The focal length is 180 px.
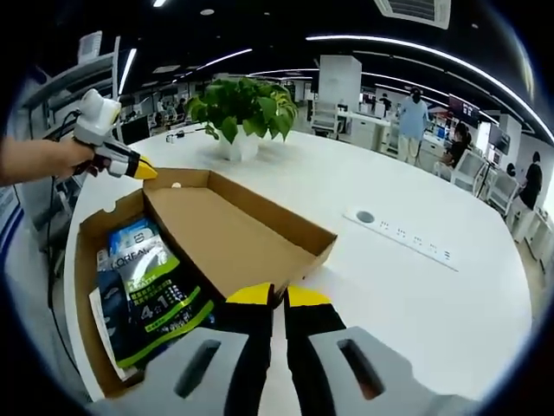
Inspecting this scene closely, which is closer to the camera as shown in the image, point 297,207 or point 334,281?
point 334,281

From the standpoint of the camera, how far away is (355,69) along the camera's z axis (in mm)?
3990

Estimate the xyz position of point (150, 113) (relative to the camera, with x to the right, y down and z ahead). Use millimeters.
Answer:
(-4570, -3277, 4734)

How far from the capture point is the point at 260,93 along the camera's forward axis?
0.479 metres

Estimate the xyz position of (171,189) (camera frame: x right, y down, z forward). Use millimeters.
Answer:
(-207, -30, 312)

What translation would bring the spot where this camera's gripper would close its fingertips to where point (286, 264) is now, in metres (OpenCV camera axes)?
(-0.001, 0.013, 0.073)

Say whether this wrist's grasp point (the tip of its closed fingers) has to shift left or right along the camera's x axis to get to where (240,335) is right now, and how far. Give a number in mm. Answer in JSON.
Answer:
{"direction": "left", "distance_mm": 26}

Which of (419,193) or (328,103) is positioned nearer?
(419,193)

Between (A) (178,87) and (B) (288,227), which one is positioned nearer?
(B) (288,227)

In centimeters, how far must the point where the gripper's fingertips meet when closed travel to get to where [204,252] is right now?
10.5

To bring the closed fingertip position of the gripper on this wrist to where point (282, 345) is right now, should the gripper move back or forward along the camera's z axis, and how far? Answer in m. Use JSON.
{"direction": "forward", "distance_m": 0.031}

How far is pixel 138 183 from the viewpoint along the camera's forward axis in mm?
484

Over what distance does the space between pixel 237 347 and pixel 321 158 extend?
661 millimetres

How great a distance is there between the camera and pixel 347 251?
278mm

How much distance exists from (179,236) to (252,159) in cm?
47.2

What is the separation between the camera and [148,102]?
454.7cm

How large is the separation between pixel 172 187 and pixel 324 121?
10.288ft

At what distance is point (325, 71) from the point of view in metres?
4.292

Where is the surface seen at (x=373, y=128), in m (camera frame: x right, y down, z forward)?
(1.510, -1.201, 2.426)

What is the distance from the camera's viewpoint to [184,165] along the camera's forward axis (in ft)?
1.947

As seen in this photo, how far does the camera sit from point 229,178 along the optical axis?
49.5 cm

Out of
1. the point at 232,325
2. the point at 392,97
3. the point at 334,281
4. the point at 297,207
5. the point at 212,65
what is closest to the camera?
the point at 232,325

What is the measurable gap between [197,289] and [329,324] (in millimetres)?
131

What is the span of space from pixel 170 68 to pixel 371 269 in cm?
706.6

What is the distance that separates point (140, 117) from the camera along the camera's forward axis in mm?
1821

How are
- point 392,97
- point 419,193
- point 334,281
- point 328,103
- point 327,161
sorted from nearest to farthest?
point 334,281 → point 419,193 → point 327,161 → point 328,103 → point 392,97

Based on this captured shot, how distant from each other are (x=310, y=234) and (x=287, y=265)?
0.057 m
